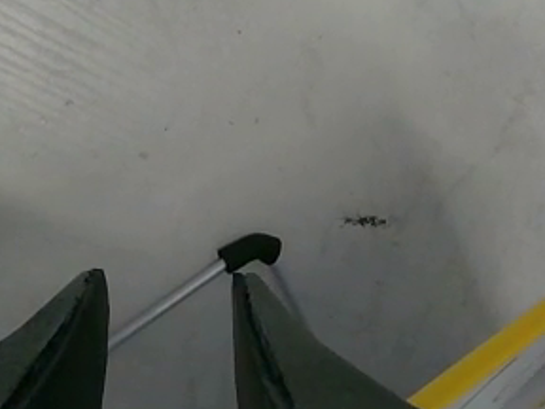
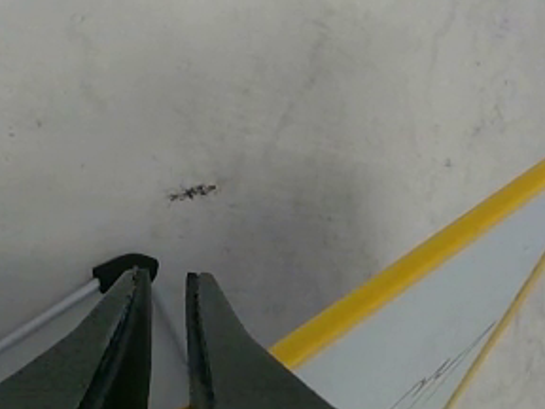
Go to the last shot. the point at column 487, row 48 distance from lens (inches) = 15.8
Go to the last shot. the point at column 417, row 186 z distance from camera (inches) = 15.0
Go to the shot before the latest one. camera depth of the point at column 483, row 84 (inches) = 13.6
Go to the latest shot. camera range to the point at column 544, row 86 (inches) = 17.0
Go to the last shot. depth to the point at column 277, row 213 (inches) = 13.0
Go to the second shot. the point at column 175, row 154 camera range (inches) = 11.7
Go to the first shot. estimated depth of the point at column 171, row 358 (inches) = 11.7
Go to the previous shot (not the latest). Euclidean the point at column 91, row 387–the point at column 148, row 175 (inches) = 6.8
